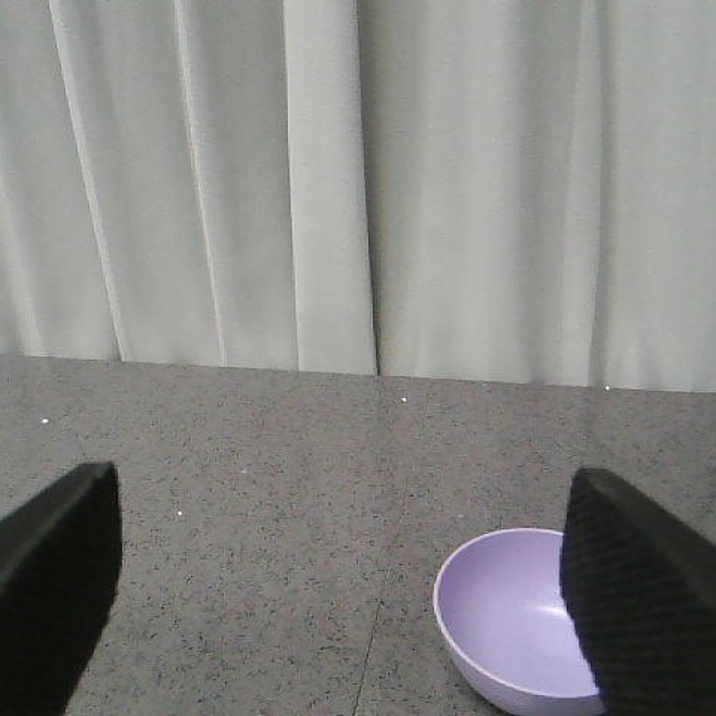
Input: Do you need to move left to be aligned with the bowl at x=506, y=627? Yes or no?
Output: no
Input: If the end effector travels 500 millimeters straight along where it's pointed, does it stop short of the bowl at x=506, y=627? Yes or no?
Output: no
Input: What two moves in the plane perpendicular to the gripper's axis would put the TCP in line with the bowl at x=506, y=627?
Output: 107 millimeters to the right, 290 millimeters down
